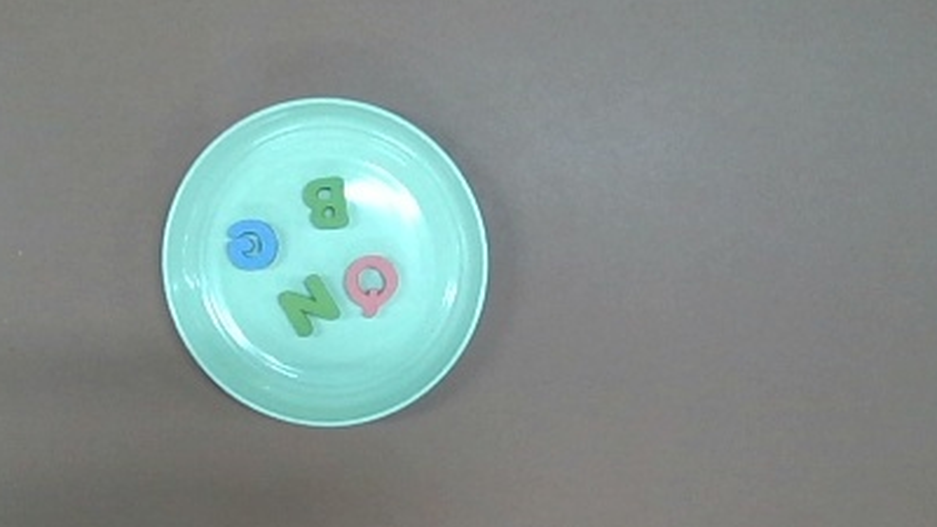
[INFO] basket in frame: false
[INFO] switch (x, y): no switch in view
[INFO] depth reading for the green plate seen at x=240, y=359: 0.577 meters
